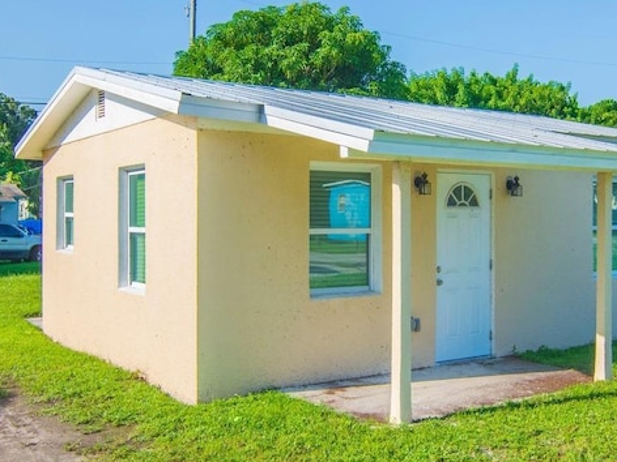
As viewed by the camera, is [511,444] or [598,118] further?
[598,118]

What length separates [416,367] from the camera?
8355 millimetres

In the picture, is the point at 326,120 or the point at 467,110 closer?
the point at 326,120

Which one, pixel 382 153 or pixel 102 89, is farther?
pixel 102 89

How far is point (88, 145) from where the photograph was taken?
974 cm

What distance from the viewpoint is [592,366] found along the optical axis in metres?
8.48

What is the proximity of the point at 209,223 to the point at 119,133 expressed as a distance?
2.35m

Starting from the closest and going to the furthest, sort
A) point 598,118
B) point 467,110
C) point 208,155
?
1. point 208,155
2. point 467,110
3. point 598,118

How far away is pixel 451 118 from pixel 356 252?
2227 mm

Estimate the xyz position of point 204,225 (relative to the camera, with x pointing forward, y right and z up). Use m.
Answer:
(7.03, -0.98, 0.05)

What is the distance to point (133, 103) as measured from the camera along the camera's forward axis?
828cm

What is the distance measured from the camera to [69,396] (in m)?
7.53

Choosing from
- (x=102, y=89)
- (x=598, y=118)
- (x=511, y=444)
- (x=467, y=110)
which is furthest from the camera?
(x=598, y=118)

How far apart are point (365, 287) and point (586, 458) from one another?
138 inches

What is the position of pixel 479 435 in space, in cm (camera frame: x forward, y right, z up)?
(570, 134, -161)

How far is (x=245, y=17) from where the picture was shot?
25.6 m

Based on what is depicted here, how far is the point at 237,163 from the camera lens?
722 centimetres

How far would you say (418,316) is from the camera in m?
8.36

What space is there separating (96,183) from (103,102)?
103cm

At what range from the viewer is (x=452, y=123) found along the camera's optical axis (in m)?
7.73

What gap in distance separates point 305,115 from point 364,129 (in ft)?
2.51

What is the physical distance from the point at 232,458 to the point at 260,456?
211 mm

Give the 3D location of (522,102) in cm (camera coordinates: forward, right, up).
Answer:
(2859, 837, 505)
